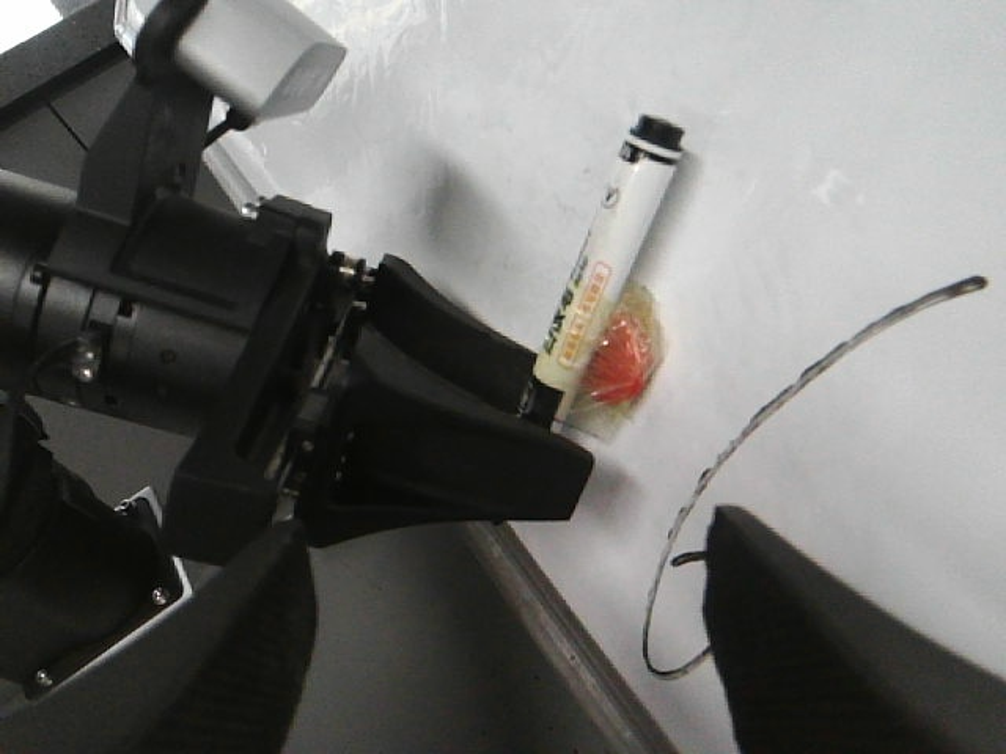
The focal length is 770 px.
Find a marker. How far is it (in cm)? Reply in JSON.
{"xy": [651, 150], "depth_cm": 20.6}
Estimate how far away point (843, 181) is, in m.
0.196
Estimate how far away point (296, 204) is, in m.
0.214
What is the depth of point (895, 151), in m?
0.187
